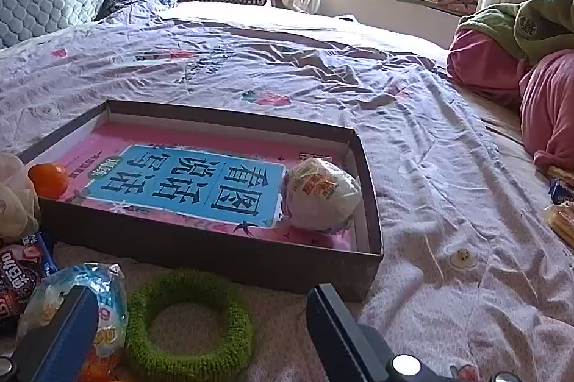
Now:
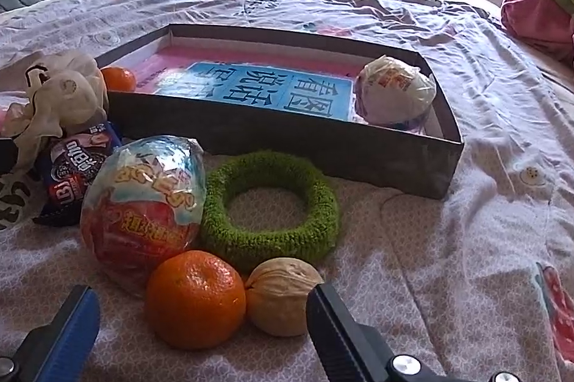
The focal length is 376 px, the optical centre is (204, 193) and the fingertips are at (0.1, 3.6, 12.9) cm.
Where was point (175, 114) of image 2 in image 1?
[102, 225]
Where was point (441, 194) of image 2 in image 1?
[362, 297]
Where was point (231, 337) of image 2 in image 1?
out of view
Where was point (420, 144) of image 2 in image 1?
[338, 258]
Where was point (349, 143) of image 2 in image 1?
[269, 256]
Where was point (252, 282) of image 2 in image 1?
out of view
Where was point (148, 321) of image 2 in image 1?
out of view
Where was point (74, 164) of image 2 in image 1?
[8, 279]
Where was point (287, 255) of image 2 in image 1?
out of view
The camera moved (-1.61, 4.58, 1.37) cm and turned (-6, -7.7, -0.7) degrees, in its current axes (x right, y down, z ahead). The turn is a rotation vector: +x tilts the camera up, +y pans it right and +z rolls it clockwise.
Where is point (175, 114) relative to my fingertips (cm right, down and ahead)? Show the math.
Same point in image 1: (102, 225)
Lens distortion: small
Without the rotation = (102, 225) rotated by (6, 7.7, 0.7) degrees = (155, 184)
Disparity in y = 184 - 114 = 70 px
Pixels from centre = 184 - 193 = -9 px
Depth = (focal length * move down - pixels from centre * move ahead) / disparity = (376 * 4.58 - (-9) * 1.37) / 70 = (1722.08 - (-12.33)) / 70 = 1734.41 / 70 = 24.8 cm
Right of the camera = (x - centre x) * depth / focal length = (175 - 204) * 24.8 / 376 = -1.9 cm
Down from the camera = (y - centre y) * depth / focal length = (114 - 193) * 24.8 / 376 = -5.2 cm
Offset = (right, down, depth) - fingertips = (-1.9, -5.2, 24.8) - (0.1, 3.6, 12.9) = (-2.0, -8.8, 11.9) cm
Between the fingers? no
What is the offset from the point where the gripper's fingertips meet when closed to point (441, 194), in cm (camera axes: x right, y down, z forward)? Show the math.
Same point in image 1: (362, 297)
Lens distortion: too large to triangulate
Depth: about 19.8 cm
Right of the camera: about 14.6 cm
Down from the camera: about 0.0 cm
Offset = (right, down, depth) - fingertips = (14.6, 0.0, 19.8) - (0.1, 3.6, 12.9) = (14.5, -3.6, 6.9) cm
Between the fingers? no
